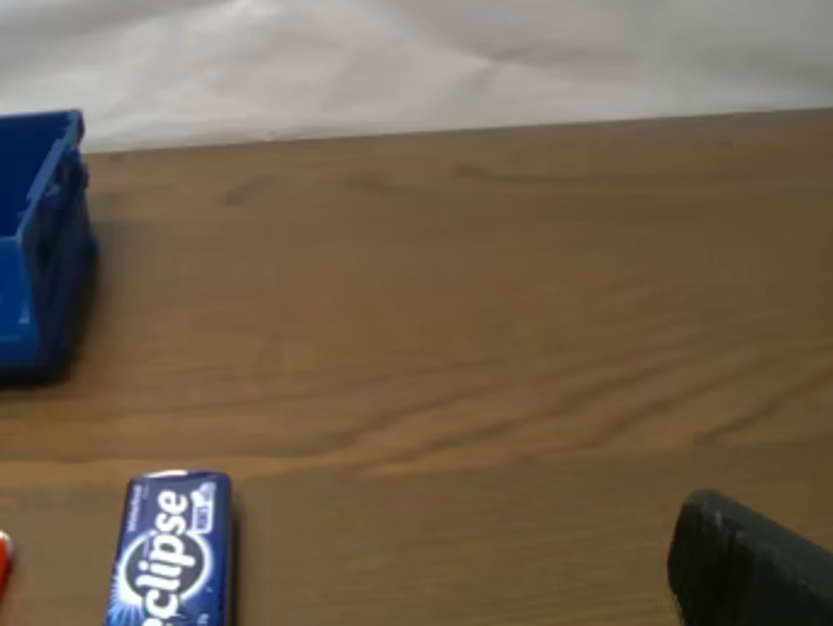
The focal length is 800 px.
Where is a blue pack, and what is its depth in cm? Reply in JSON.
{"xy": [171, 583], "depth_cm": 25.7}
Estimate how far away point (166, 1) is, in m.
0.57
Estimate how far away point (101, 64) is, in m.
0.59
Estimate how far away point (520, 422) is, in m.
0.35
